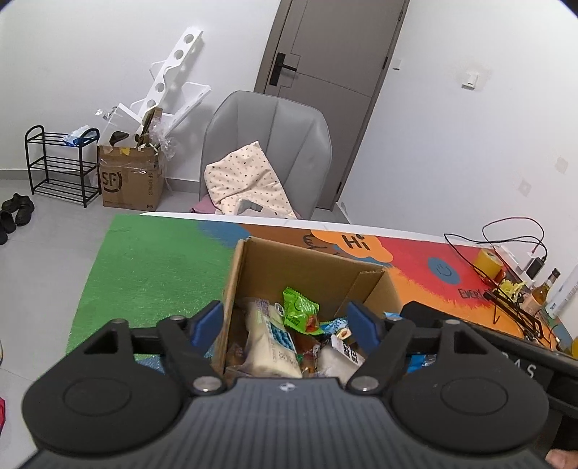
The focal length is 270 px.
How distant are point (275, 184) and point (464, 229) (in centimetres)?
86.4

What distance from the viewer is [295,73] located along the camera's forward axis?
1.55 m

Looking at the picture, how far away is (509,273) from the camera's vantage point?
25.11 inches

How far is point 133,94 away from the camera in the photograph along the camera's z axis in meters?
1.35

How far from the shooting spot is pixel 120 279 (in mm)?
286

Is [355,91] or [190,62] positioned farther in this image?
[355,91]

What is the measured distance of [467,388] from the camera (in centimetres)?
4.9

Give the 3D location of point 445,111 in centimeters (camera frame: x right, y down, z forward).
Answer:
(85.0, -69.1, 112.4)

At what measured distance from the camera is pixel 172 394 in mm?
53

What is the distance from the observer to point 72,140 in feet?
3.74

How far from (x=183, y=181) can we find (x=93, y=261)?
2.917 ft

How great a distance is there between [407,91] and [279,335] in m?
1.77

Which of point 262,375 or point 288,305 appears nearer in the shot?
point 262,375

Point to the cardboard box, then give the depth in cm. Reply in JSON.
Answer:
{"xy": [307, 267], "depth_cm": 26.7}

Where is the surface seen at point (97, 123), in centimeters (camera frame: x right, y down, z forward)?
(-129.1, -81.3, 137.9)

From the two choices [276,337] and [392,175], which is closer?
[276,337]

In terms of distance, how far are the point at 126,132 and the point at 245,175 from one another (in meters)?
0.99

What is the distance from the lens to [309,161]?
96.6 cm
